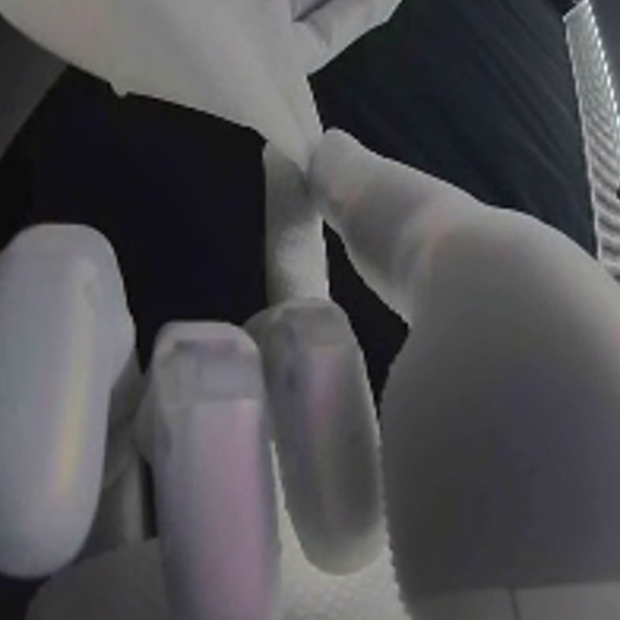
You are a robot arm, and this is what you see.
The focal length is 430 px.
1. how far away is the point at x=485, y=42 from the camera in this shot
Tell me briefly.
About 1.53 meters.
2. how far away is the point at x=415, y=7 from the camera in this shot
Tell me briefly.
About 1.34 meters.
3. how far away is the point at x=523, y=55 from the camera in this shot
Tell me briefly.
About 1.68 meters.
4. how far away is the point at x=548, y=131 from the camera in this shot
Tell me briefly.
About 1.61 meters.
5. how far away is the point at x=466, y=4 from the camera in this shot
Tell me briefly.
About 1.53 meters.
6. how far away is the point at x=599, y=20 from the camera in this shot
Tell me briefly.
About 1.91 meters.
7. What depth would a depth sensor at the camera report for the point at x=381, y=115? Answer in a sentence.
It's about 1.13 meters away.
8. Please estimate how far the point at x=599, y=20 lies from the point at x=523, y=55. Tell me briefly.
roughly 0.87 meters
